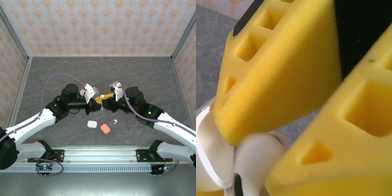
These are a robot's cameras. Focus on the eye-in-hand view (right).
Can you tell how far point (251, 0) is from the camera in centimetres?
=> 64.9 cm
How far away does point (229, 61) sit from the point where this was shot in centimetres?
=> 7.8 cm
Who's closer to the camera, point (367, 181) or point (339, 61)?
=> point (367, 181)
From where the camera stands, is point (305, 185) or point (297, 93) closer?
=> point (305, 185)
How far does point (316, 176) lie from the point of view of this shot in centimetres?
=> 4.6 cm
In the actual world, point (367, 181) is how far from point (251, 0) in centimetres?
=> 68.3 cm
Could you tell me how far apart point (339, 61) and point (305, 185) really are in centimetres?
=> 6.3 cm
